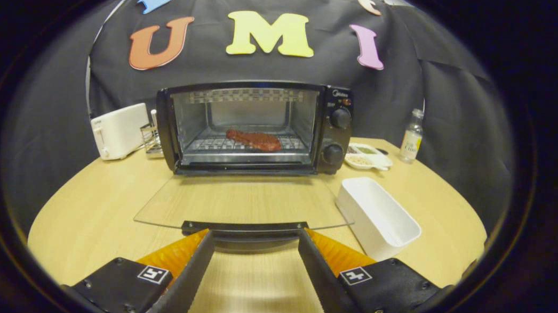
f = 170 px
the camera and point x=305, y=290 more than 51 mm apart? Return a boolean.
True

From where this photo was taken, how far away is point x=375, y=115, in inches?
28.4 in

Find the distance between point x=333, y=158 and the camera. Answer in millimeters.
305 mm

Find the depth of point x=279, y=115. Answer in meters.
0.472 m

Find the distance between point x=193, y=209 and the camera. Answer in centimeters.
22.4 cm

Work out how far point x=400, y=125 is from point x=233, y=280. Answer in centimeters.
102.3 cm

